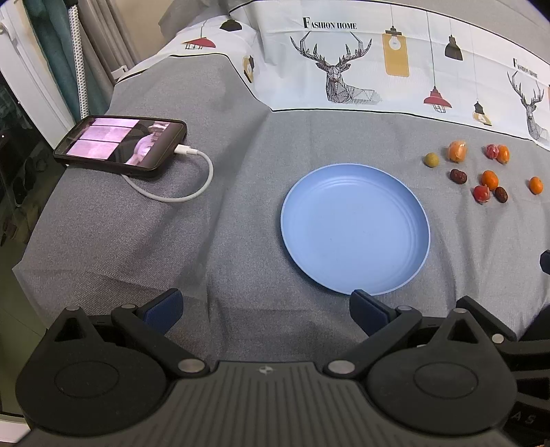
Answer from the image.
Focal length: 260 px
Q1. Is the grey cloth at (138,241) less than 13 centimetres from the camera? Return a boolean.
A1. False

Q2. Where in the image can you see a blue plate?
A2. (356,229)

